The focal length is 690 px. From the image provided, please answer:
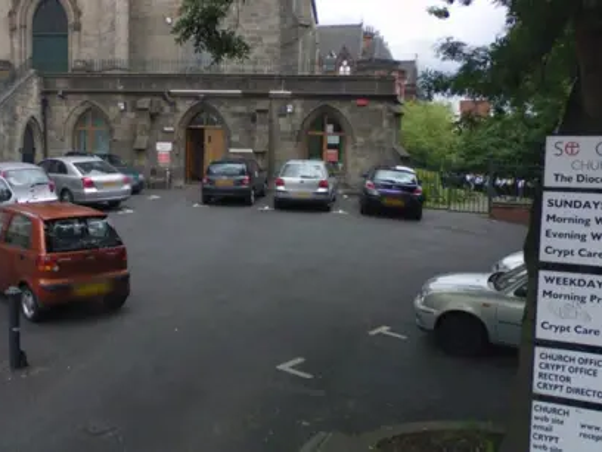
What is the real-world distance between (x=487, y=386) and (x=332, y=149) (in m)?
22.8

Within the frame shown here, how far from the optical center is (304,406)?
6906 mm

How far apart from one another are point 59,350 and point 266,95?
22282 millimetres

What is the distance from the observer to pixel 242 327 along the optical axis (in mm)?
9820

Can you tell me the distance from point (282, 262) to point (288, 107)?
16.0 meters

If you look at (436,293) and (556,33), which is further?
(436,293)

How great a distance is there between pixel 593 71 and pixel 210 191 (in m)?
19.9

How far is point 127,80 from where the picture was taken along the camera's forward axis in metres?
31.1

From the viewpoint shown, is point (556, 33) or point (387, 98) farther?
point (387, 98)

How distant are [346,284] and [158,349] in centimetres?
475

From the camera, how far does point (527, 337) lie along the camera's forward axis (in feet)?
15.5

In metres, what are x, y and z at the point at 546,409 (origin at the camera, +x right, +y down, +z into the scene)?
(1.41, 1.05, 3.86)

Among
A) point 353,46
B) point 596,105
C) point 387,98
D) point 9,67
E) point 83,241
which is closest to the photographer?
point 596,105

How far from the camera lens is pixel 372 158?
29.1m

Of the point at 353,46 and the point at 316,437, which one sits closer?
the point at 316,437

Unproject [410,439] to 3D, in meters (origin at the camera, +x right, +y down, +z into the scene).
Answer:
(0.92, 1.78, 5.70)

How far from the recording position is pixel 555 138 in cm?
376

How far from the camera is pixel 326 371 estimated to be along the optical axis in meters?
7.99

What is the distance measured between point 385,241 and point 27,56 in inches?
1057

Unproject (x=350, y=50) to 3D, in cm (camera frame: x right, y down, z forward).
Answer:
(555, -1955, 7686)

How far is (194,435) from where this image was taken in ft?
20.5

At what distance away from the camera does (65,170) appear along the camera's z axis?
22286 millimetres

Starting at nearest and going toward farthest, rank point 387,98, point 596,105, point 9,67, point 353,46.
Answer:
point 596,105, point 387,98, point 9,67, point 353,46
